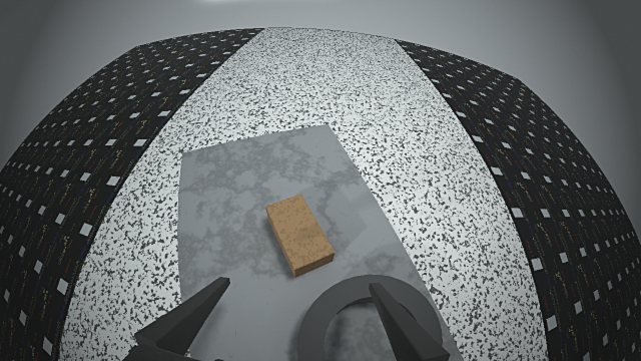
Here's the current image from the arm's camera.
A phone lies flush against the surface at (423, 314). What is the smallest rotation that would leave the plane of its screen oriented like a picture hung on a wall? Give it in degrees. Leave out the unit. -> 90
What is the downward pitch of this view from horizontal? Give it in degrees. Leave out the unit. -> 48
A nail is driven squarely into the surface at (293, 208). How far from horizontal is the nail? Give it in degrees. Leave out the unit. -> 90
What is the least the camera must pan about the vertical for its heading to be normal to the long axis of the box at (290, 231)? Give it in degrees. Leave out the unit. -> 63
